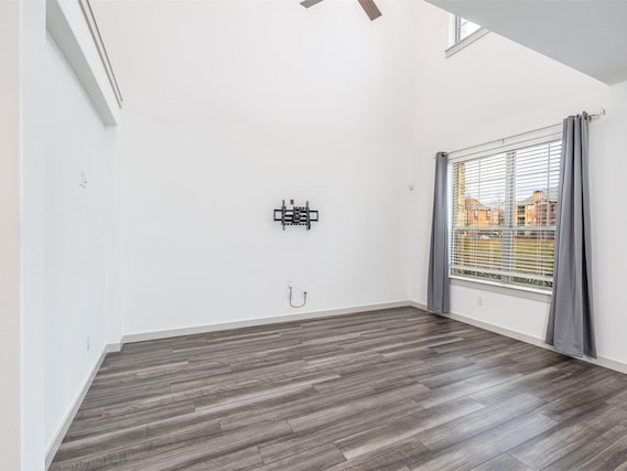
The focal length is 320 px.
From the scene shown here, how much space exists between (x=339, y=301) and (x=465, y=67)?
3.77m

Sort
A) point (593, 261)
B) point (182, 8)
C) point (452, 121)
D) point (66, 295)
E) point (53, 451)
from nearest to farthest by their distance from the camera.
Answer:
point (53, 451) < point (66, 295) < point (593, 261) < point (182, 8) < point (452, 121)

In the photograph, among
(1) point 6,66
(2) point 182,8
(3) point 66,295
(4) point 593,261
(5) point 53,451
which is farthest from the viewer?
(2) point 182,8

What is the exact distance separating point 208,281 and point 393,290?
2.92 m

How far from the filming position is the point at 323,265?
4.64 metres

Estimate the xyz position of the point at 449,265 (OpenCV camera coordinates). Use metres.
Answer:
(2.01, 0.44, 4.59)

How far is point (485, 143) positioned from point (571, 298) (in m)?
2.12

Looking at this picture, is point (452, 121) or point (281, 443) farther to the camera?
point (452, 121)

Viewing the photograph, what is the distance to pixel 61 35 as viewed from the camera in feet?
6.08

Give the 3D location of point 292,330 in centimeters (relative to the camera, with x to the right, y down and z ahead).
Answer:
(-26, 120, 401)

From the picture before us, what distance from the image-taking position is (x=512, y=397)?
233 centimetres

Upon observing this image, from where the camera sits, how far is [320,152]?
15.0 feet

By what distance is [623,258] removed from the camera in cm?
278

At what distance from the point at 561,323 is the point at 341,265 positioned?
2710mm

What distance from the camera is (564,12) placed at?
195 centimetres

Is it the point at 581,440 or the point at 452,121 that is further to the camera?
the point at 452,121

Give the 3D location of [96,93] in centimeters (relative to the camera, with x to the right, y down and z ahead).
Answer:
(-174, -114, 261)

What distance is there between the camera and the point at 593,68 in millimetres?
2582

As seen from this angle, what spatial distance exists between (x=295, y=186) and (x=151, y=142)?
5.95ft

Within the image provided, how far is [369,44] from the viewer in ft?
15.2

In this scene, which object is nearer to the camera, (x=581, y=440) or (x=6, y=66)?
(x=6, y=66)

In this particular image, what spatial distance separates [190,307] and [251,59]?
124 inches

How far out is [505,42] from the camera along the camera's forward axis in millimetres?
3748
